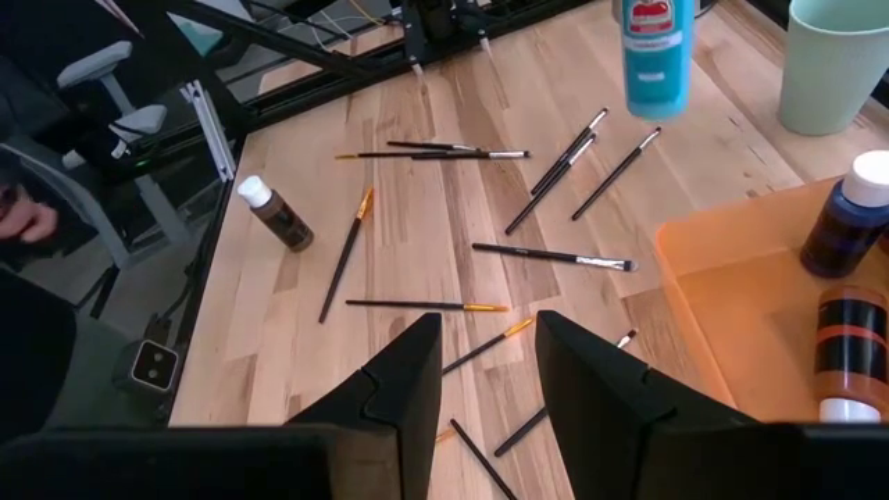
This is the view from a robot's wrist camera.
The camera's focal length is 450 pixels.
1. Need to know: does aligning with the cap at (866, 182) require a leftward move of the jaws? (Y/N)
N
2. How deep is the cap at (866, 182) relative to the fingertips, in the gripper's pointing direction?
Looks like 6.6 inches.
